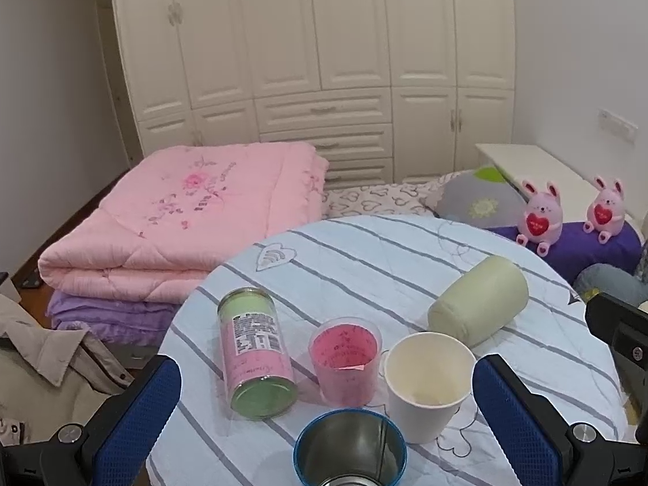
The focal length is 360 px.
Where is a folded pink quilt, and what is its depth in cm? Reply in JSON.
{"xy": [183, 223], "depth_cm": 101.2}
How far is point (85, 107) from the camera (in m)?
2.510
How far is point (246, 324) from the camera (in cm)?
33.8
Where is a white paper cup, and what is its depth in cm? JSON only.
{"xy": [427, 387], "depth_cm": 30.7}
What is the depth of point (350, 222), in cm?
60.3
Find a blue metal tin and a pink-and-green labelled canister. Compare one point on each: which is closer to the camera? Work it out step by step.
Blue metal tin: pixel (351, 476), depth ≈ 25.6 cm
Pink-and-green labelled canister: pixel (255, 352), depth ≈ 30.7 cm
Compare the depths: 25.6 < 30.7
Answer: blue metal tin
